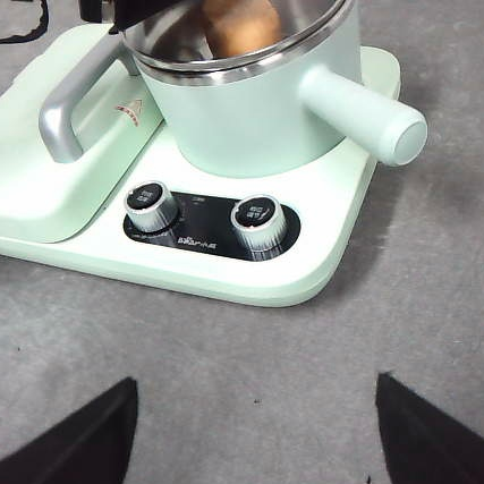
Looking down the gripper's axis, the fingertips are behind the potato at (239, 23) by 27.8 cm.
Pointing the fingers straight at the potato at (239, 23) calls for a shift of 1.0 cm left and 10.2 cm up.
